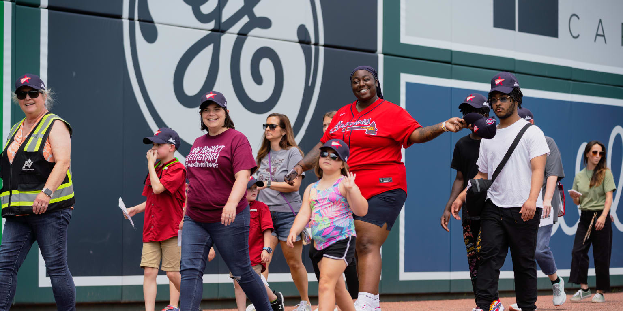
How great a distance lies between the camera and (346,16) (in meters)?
17.5

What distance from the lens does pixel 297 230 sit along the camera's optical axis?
9102 mm

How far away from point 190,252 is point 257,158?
14.4ft

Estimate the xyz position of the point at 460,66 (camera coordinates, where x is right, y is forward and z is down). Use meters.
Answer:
(2.38, 19.47, -1.42)

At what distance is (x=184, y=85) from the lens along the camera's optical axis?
15.2 metres

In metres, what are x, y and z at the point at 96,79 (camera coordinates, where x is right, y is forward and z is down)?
(-2.50, 14.20, -0.88)

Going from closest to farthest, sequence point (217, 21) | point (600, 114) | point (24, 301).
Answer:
point (24, 301), point (217, 21), point (600, 114)

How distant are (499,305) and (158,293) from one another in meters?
5.55

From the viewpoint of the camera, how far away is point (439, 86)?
1898 centimetres

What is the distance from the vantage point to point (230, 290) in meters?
15.3

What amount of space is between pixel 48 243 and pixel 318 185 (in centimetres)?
213

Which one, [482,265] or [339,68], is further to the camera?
[339,68]

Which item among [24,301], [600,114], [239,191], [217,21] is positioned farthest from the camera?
[600,114]

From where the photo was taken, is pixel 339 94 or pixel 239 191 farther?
pixel 339 94

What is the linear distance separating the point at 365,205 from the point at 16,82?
3.00m

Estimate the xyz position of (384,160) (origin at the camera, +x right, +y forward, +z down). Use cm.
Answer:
(59, 992, 4)

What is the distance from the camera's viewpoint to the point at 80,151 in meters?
13.9

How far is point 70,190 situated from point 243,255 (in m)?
1.48

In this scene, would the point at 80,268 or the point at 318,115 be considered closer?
the point at 80,268

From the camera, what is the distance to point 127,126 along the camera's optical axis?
47.5ft

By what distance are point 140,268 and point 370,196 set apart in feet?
17.5

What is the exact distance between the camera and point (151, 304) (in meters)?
11.8

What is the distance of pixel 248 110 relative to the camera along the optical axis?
15984 mm
